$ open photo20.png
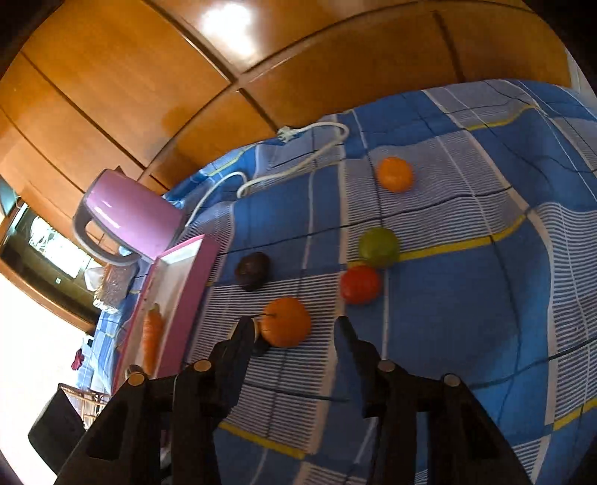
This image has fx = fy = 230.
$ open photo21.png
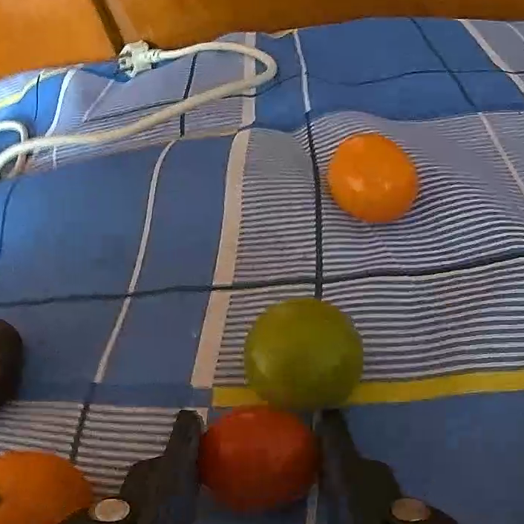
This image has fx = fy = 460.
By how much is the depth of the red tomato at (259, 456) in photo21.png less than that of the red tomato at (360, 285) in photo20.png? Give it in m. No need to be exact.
0.05 meters

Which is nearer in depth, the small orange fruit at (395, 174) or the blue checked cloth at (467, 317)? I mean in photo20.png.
the blue checked cloth

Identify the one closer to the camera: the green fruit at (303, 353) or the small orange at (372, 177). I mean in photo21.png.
the green fruit

